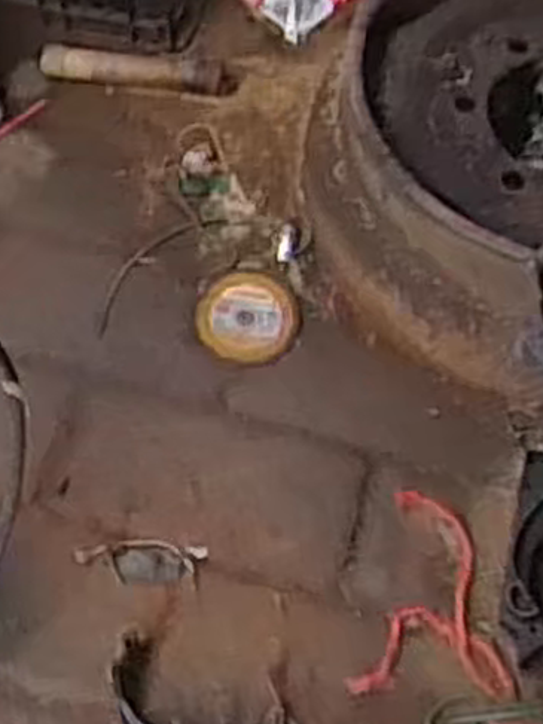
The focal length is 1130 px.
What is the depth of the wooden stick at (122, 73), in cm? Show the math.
Endpoints: (38, 62), (228, 79)
True size ≈ 18.8 cm
Size in pixels = √((228 − 38)² + (79 − 62)²) = 191 px
Depth = focal length × true size ÷ size in pixels = 1130 × 18.8 ÷ 191 = 111.2 cm
